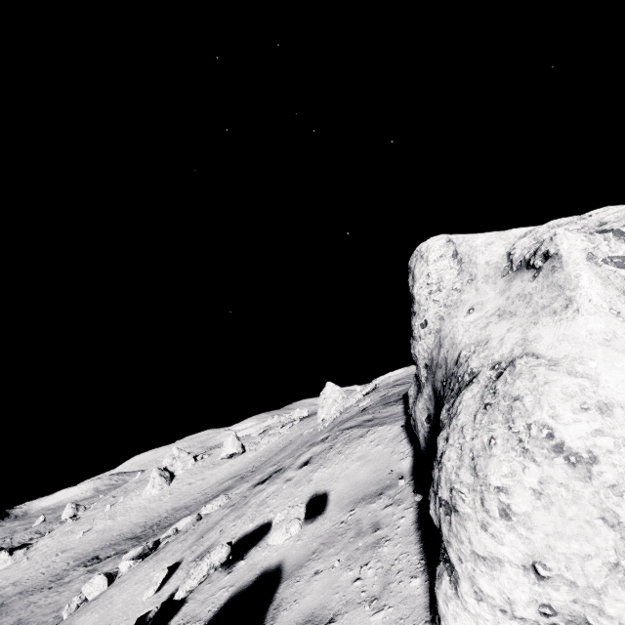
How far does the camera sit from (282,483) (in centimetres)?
659

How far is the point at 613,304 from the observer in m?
1.40

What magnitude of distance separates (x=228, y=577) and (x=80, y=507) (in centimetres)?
7879

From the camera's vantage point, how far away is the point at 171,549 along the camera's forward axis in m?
7.50

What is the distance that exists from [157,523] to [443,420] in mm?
32218

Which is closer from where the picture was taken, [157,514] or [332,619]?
[332,619]

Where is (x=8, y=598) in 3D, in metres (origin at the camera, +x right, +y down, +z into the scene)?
(-21.61, 20.30, 22.20)

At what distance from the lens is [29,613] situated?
17.1 m

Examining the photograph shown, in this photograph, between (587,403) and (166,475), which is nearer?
(587,403)

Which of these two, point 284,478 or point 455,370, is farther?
point 284,478

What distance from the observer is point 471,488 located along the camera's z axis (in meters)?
1.34

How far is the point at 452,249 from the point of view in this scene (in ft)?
9.12

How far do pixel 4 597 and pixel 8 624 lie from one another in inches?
368

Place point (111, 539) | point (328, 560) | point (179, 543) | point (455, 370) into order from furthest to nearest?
1. point (111, 539)
2. point (179, 543)
3. point (328, 560)
4. point (455, 370)

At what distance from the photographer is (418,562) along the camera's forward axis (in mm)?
2760

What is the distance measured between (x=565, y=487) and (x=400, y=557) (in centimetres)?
250

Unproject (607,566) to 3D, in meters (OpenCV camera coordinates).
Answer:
(0.97, 0.84, 1.03)

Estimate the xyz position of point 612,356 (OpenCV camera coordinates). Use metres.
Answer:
(1.18, 0.17, 1.23)

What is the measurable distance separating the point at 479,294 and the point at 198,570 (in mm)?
4477

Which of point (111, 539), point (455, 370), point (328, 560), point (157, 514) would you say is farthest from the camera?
point (157, 514)

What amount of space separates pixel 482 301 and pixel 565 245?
0.64m

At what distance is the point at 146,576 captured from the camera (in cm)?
680

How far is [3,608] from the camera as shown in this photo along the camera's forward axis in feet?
66.4
